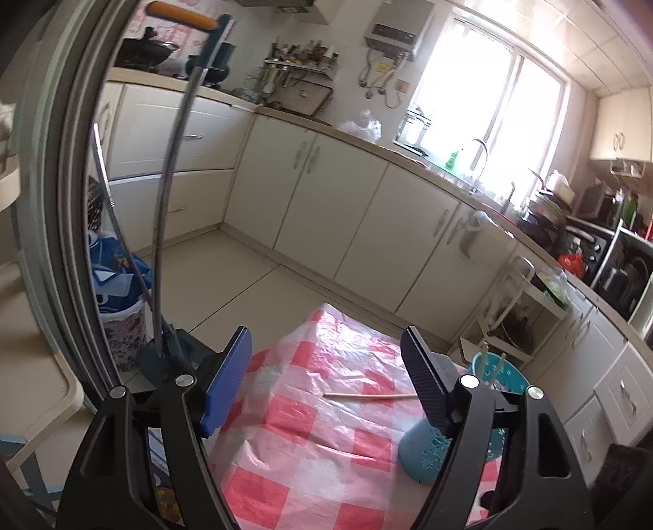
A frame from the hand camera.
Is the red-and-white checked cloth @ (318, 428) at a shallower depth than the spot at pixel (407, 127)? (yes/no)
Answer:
yes
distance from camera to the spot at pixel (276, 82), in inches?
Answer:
53.6
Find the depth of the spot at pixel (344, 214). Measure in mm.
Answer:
1186
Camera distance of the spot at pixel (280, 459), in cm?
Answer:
20.1
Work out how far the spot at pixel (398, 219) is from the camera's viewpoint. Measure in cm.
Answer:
111.5
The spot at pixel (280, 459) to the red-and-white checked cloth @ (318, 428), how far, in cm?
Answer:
6.5
